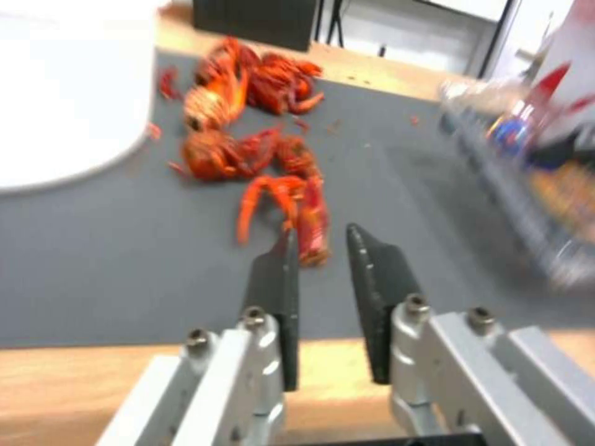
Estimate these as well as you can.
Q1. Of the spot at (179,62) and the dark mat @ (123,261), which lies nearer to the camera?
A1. The dark mat @ (123,261).

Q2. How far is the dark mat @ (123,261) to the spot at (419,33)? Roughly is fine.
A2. 132 inches.

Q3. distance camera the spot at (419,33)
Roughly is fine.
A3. 115 inches.

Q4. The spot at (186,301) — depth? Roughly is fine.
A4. 7 inches.

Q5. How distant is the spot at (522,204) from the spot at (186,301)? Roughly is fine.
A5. 10 inches.

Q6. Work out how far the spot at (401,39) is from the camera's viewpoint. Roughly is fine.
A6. 115 inches.

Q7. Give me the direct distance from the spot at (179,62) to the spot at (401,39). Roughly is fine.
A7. 120 inches.

